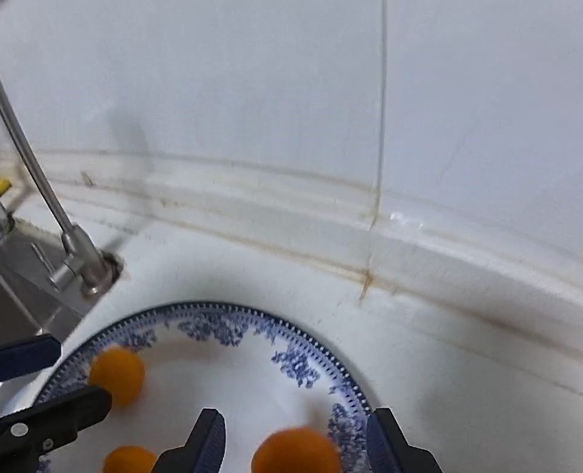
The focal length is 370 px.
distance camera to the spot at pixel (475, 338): 206 millimeters.
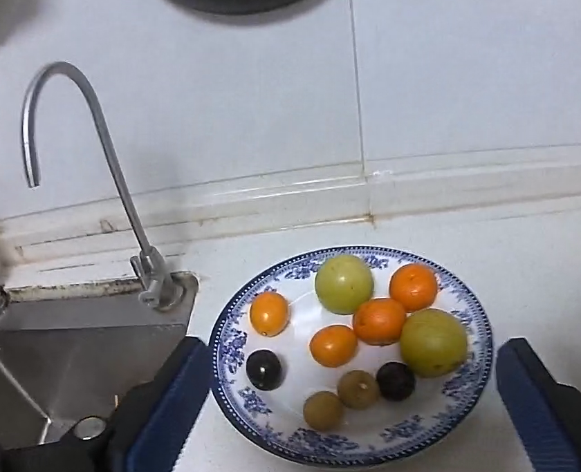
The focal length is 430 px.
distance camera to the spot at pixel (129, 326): 409 millimeters.
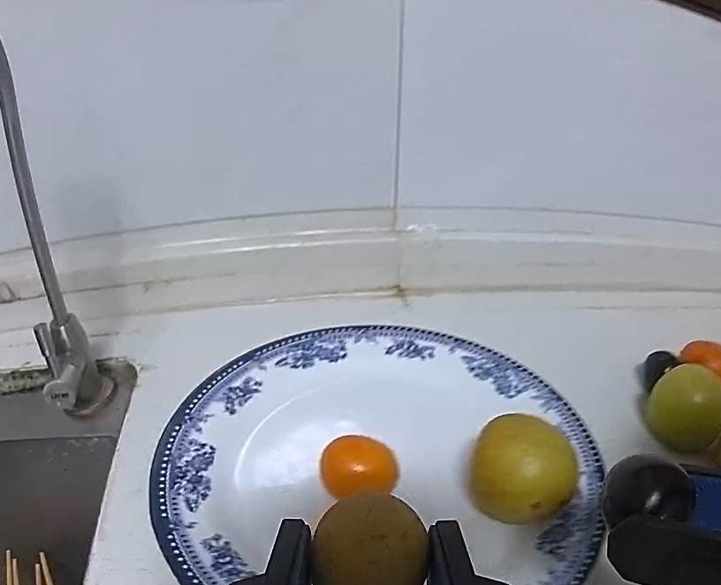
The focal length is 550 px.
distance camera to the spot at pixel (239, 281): 389 millimeters.
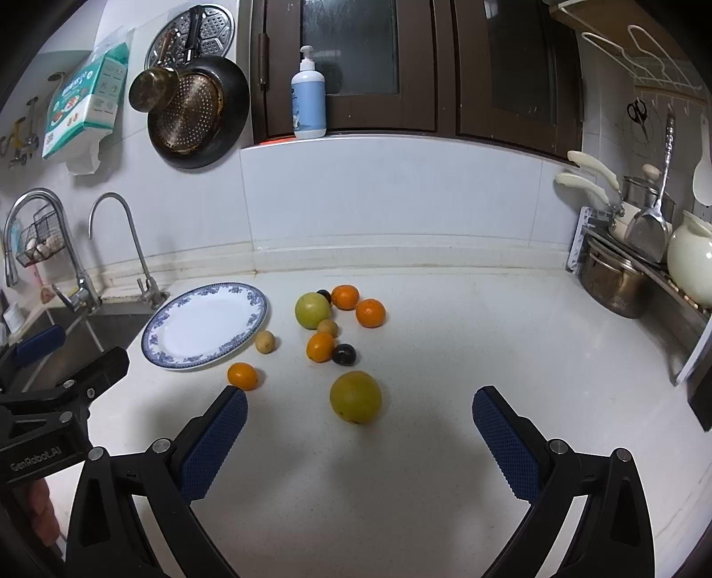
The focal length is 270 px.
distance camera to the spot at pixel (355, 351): 312 millimeters.
